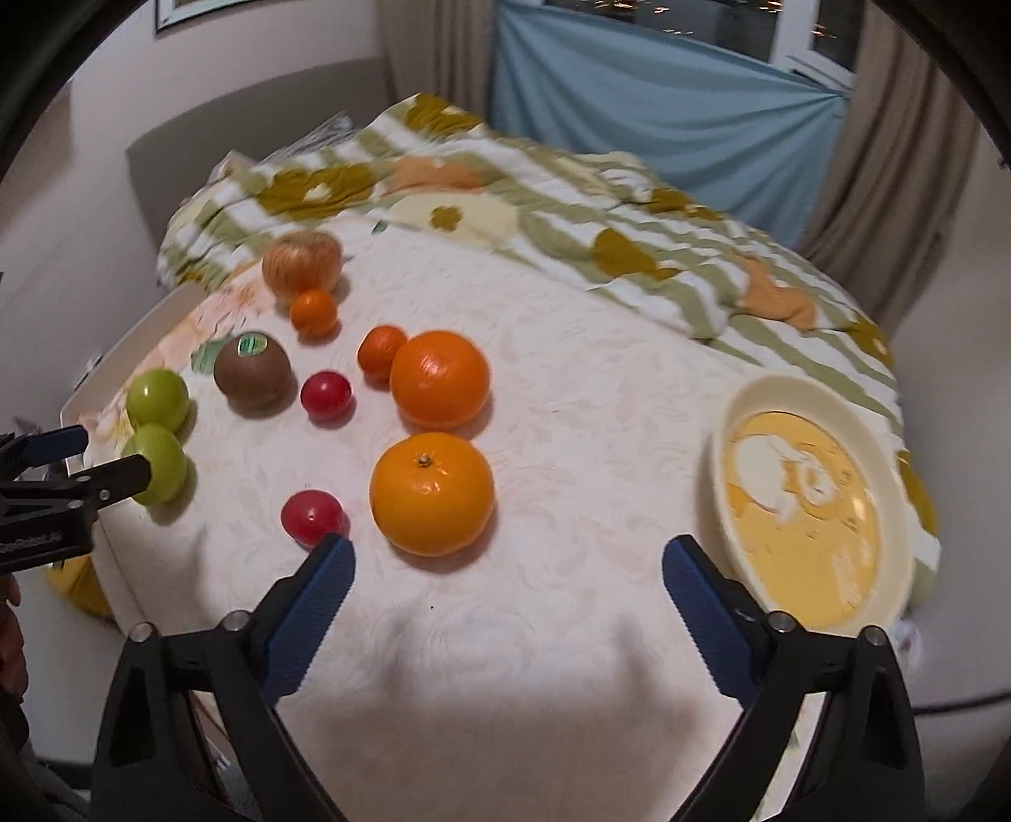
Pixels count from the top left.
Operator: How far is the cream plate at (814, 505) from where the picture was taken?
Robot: About 20.0cm
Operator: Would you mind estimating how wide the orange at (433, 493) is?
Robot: About 5.7cm
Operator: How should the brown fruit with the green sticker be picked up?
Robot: gently, around its sides, without squeezing hard
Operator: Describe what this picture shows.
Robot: A gripper with blue-padded fingers is held over a pale patterned surface with scattered fruit and an oval dish, with a bed and a window behind.
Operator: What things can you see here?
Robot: toy or real fruit, an oval dish, gripper jaws, a bed, curtains
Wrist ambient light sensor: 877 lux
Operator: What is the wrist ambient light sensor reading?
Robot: The wrist ambient light sensor reads 877 lux.
